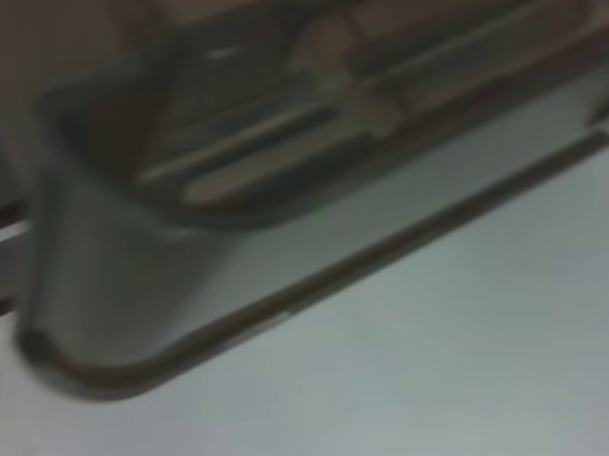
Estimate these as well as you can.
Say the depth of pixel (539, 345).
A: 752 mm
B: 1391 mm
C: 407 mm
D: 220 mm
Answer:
C
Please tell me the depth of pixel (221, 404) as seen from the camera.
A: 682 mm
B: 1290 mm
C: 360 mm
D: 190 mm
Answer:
C
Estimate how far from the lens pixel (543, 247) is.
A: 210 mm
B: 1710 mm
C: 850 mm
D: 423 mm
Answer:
D
